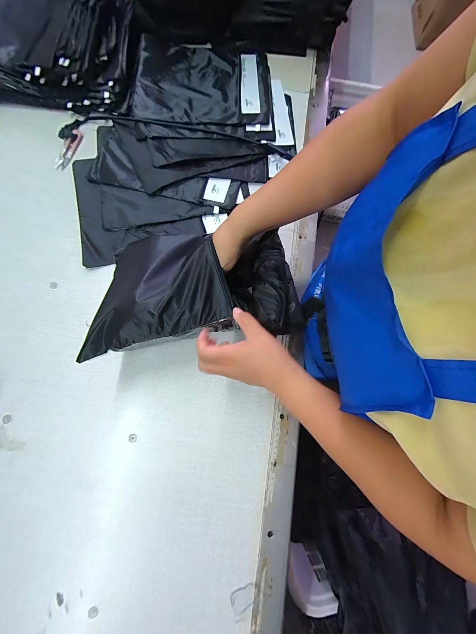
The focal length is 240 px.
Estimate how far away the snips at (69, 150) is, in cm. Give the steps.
Opposite edges: (79, 129), (58, 170)
Real size ≈ 10.1 cm
Size in the image = √((79 − 58)² + (170 − 129)²) = 46 px
Distance from the camera = focal length × real size / size in the image = 240 × 10.1 / 46 = 52.7 cm
